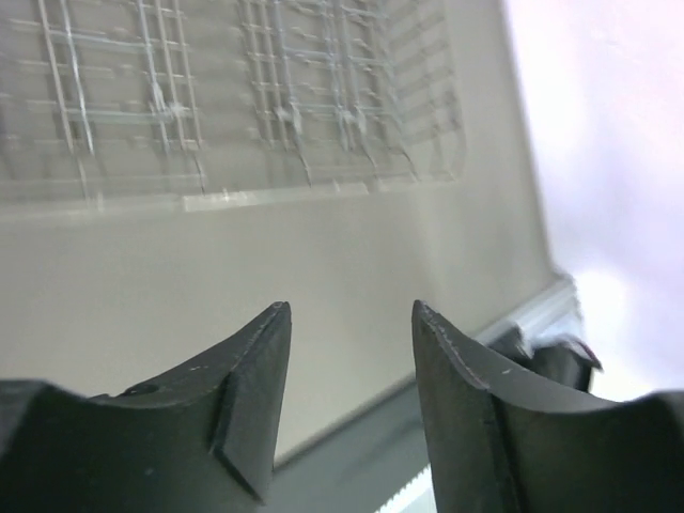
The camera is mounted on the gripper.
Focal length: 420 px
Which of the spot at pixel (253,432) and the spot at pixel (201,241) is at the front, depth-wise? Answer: spot at pixel (253,432)
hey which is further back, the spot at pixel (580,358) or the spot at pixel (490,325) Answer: spot at pixel (490,325)
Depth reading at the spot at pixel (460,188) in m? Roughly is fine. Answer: 0.60
